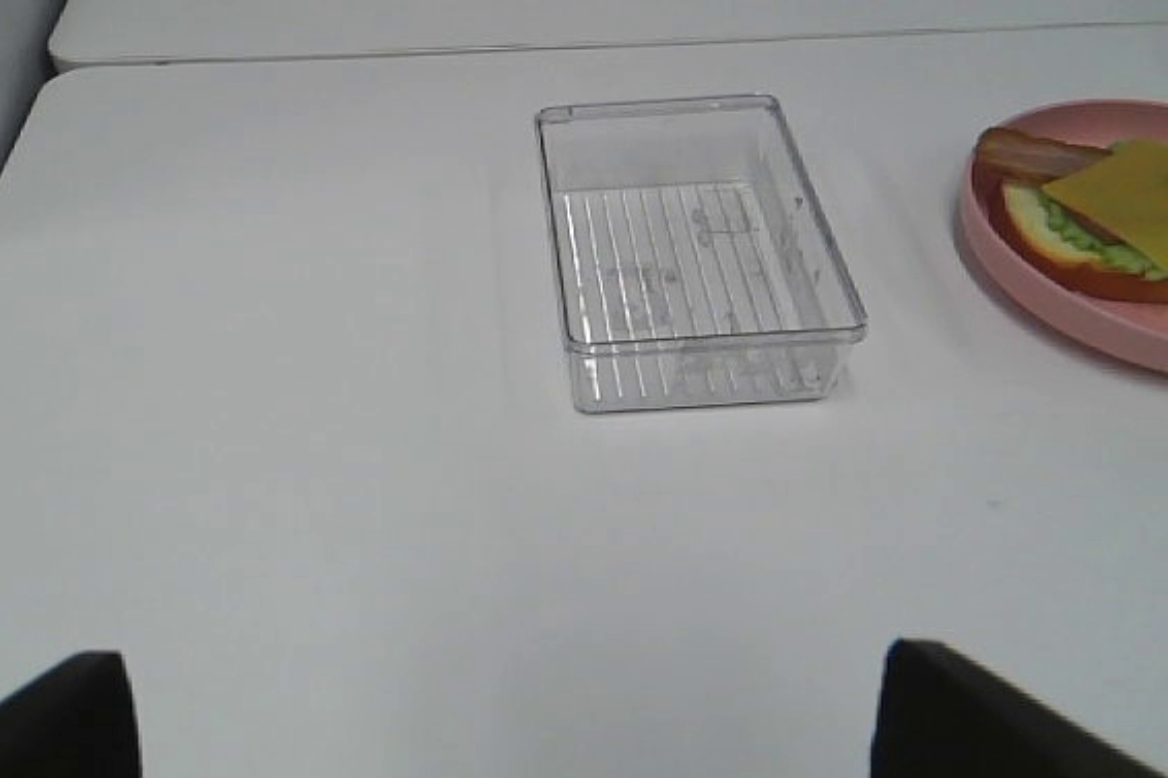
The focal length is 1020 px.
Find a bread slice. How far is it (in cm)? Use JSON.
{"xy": [1074, 267], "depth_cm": 50.5}
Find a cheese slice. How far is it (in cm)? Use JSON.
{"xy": [1119, 190], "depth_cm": 52.8}
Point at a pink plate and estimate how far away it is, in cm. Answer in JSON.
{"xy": [1129, 331], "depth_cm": 47.2}
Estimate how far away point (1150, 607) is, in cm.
40.7
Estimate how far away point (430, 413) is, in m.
0.481
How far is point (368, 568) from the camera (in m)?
0.424
